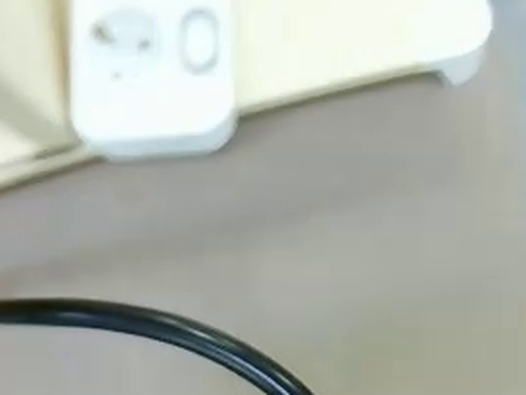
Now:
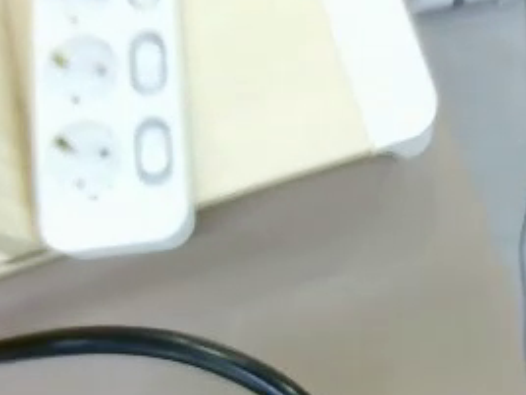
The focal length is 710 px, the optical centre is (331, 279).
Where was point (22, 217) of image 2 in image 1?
[56, 100]
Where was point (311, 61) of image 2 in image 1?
out of view
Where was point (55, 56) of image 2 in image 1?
out of view
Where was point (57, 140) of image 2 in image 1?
[96, 29]
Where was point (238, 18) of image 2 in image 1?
out of view
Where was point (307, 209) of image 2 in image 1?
[348, 129]
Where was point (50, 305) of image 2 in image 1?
[72, 218]
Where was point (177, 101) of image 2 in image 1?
out of view
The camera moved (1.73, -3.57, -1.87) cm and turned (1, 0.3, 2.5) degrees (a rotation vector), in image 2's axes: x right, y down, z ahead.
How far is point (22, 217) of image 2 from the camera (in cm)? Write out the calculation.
Same point in image 1: (56, 100)
Lens distortion: too large to triangulate
Depth by eye: about 28.6 cm
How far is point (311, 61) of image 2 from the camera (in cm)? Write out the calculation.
Same point in image 1: out of view, so can't triangulate
Depth by eye: about 34.9 cm
